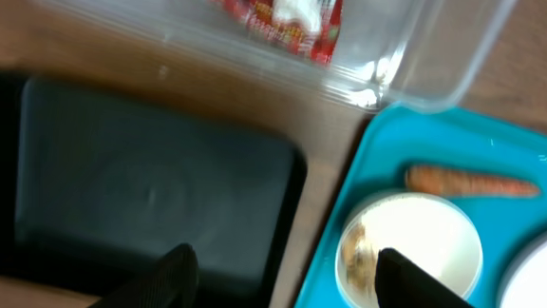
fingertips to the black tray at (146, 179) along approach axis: 18 cm
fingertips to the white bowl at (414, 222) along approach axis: 15 cm
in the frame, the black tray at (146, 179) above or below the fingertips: above
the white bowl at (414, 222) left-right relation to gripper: right
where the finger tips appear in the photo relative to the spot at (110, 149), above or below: below
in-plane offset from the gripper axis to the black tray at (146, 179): left: 13 cm and down: 8 cm
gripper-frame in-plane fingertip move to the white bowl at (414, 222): right: 11 cm and down: 10 cm
